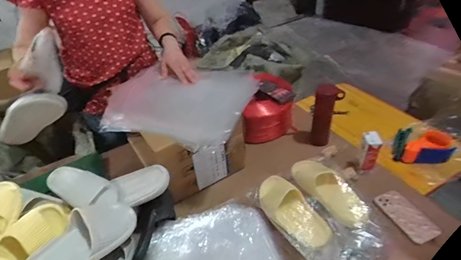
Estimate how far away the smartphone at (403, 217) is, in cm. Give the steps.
Opposite edges: (380, 194), (431, 240)
Real size across the view: about 18.7 cm
Size in pixels = sqrt((431 - 380)^2 + (240 - 194)^2) = 69 px
Focal length: about 320 px
Depth = focal length * real size / size in pixels = 320 * 18.7 / 69 = 86.7 cm
